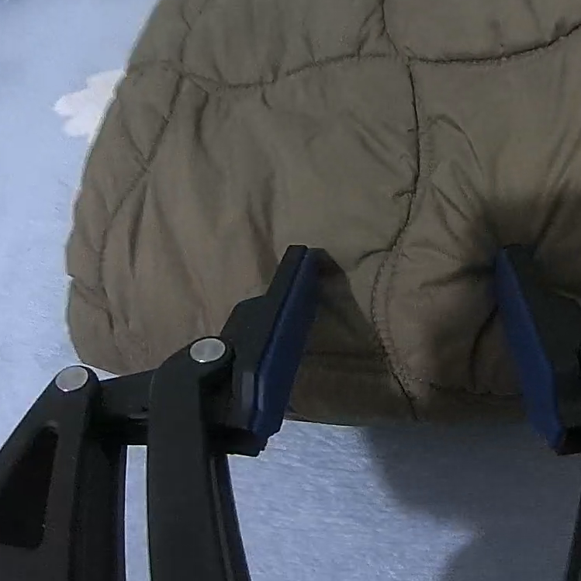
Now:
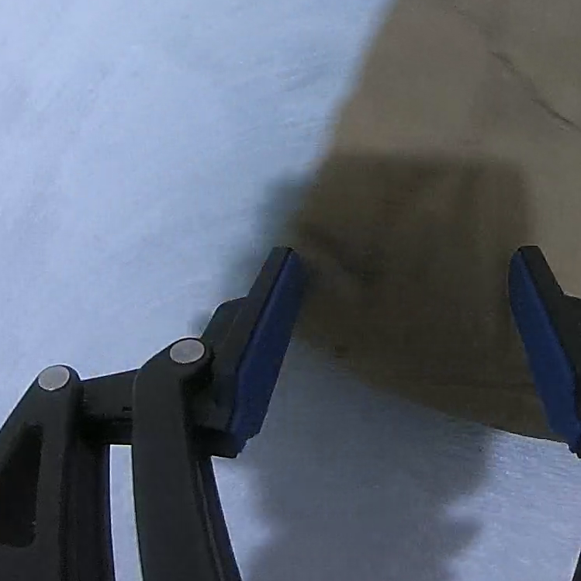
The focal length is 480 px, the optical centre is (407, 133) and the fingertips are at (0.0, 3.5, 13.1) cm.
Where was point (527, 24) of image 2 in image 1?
[212, 31]
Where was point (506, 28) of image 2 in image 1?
[189, 50]
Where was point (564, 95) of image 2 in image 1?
[244, 64]
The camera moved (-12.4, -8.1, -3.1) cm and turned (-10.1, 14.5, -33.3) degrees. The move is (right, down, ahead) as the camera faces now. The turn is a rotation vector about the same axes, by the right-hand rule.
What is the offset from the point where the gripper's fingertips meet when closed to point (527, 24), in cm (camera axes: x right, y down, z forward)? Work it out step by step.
In image 1: (212, 31)
Lens distortion: significant, but it mostly cancels in the depth
With the camera's turn undone = (212, 31) rotated by (10.1, -14.5, 33.3) degrees = (176, -231)
Parallax in x = 176 - 527 = -351 px
Pixels from centre = 176 - 407 = -231 px
Depth = (focal length * move right - pixels from centre * move ahead) / parallax = (480 * (-12.4) - (-231) * (-3.1)) / (-351) = (-5952 - 716.1) / (-351) = -6668.1 / (-351) = 19.0 cm
Right of the camera ≈ 5.0 cm
Down from the camera ≈ -4.5 cm
From the fingertips = (right, down, depth) - fingertips = (5.0, -4.5, 19.0) - (0.0, 3.5, 13.1) = (5.0, -8.0, 5.9) cm
Between the fingers? no
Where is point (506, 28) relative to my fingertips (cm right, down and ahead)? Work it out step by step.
In image 1: (189, 50)
Lens distortion: significant, but it mostly cancels in the depth
With the camera's turn undone = (189, 50) rotated by (10.1, -14.5, 33.3) degrees = (137, -230)
Parallax in x = 137 - 506 = -369 px
Pixels from centre = 137 - 407 = -270 px
Depth = (focal length * move right - pixels from centre * move ahead) / parallax = (480 * (-12.4) - (-270) * (-3.1)) / (-369) = (-5952 - 837) / (-369) = -6789 / (-369) = 18.4 cm
Right of the camera ≈ 3.9 cm
Down from the camera ≈ -4.2 cm
From the fingertips = (right, down, depth) - fingertips = (3.9, -4.2, 18.4) - (0.0, 3.5, 13.1) = (3.9, -7.7, 5.3) cm
Between the fingers? no
